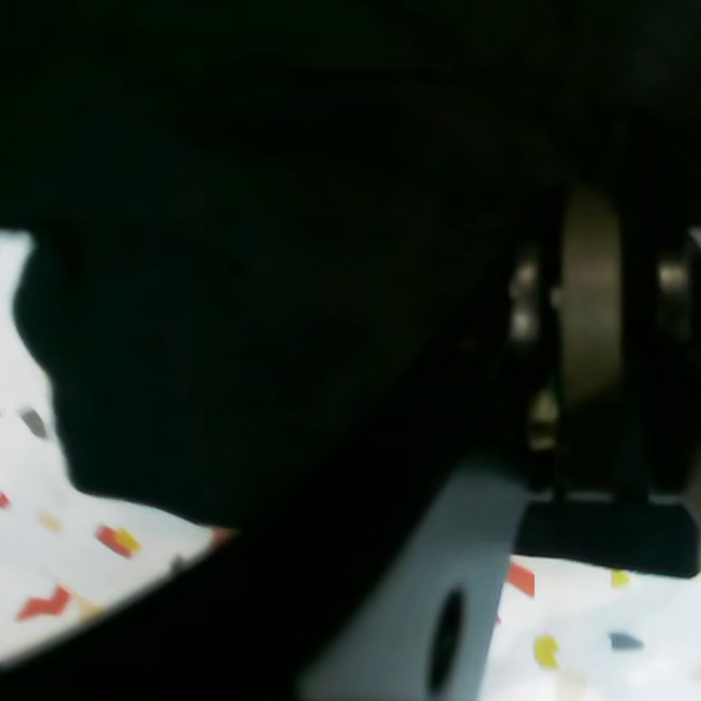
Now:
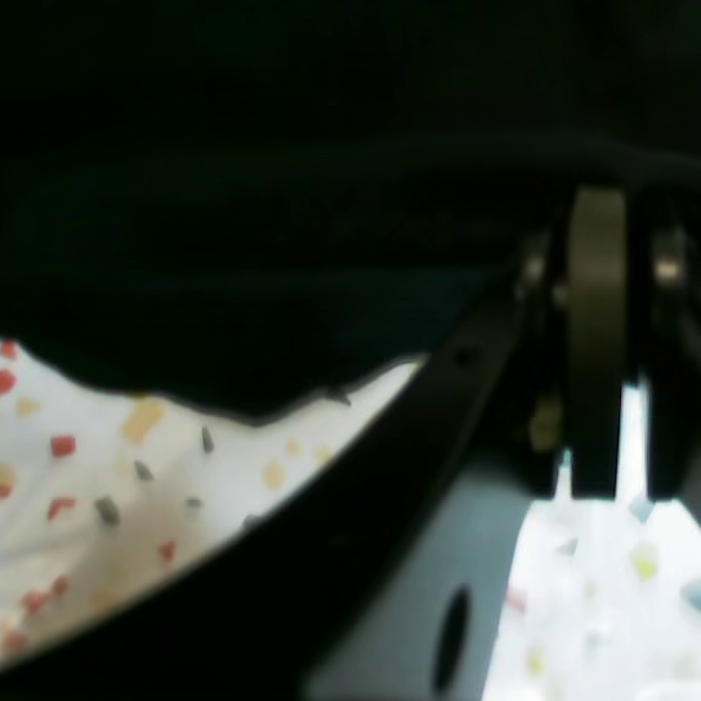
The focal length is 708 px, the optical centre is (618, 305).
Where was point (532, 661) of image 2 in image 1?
[542, 661]
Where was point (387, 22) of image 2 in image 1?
out of view
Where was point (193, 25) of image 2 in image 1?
out of view
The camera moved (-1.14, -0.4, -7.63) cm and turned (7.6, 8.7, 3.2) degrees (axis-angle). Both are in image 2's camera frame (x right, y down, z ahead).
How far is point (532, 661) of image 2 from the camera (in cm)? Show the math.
Same point in image 1: (542, 661)
Lens distortion: small
With the camera's turn undone = (542, 661) rotated by (-7.6, -8.7, -3.2) degrees = (445, 808)
Shift in y = 808 - 661 = 147 px
Pixels from centre = 808 - 305 = 503 px
Depth = (focal length * move down - pixels from centre * move ahead) / shift = (708 * (-0.4) - 503 * (-7.63)) / 147 = (-283.2 - (-3837.89)) / 147 = 3554.69 / 147 = 24.2 cm
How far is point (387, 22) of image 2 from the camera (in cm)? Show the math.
Same point in image 1: out of view, so can't triangulate
Estimated depth ~ 18.0 cm
